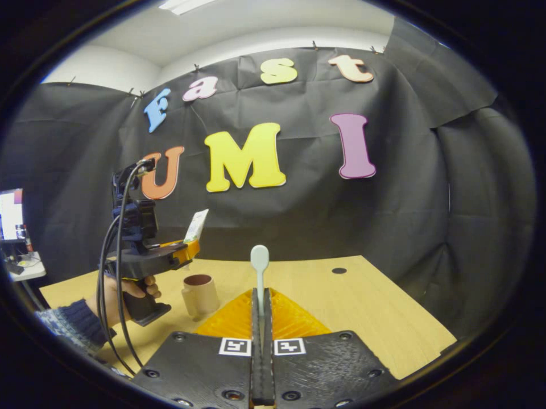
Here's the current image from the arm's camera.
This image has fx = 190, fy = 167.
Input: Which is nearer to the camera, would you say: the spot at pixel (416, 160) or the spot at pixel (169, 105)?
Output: The spot at pixel (416, 160) sits closer.
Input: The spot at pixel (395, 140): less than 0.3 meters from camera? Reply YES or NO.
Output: NO
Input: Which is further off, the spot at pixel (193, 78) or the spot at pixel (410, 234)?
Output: Probably the spot at pixel (193, 78).
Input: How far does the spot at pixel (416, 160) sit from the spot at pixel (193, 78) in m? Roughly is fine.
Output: Looks like 1.39 meters.
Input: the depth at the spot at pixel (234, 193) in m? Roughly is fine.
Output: The camera is 0.77 meters from the spot at pixel (234, 193).
